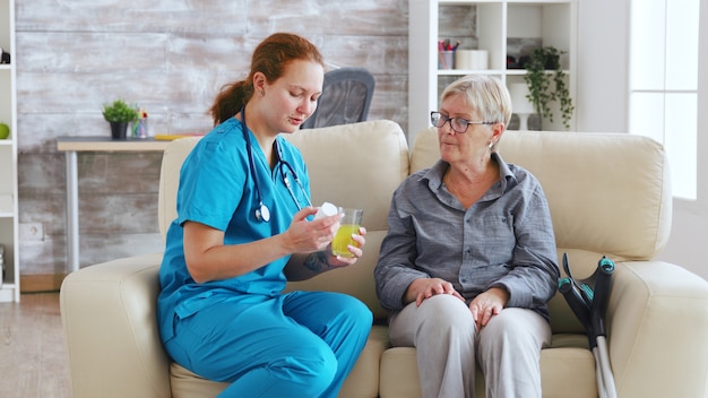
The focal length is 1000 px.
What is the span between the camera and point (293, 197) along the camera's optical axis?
2410mm

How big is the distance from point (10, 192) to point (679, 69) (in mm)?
3352

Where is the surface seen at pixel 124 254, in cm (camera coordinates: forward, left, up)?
(525, 120, -29)

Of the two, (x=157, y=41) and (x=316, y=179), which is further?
(x=157, y=41)

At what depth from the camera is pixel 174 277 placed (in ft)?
7.54

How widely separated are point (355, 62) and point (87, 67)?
4.61 feet

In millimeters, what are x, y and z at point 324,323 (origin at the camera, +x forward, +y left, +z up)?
(2293, 69, -286)

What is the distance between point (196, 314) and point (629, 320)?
0.98 metres

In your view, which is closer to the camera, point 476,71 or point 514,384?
point 514,384

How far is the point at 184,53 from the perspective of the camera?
5223 mm

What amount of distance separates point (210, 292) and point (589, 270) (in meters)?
1.05

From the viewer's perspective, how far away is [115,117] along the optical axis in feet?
16.0

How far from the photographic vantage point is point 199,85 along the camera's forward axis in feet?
17.2

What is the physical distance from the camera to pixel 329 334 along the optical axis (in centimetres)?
228

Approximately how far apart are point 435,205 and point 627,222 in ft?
1.76

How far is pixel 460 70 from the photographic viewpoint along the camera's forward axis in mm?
5289

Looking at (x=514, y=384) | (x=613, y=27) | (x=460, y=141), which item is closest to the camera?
(x=514, y=384)

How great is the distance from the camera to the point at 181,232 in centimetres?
231

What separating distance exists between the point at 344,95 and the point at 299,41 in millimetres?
2340

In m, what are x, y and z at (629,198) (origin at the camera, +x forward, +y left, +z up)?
(2.70, -0.74, 0.00)

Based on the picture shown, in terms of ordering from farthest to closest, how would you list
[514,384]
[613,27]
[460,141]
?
1. [613,27]
2. [460,141]
3. [514,384]

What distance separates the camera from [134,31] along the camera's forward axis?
16.9ft

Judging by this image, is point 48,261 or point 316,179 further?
point 48,261
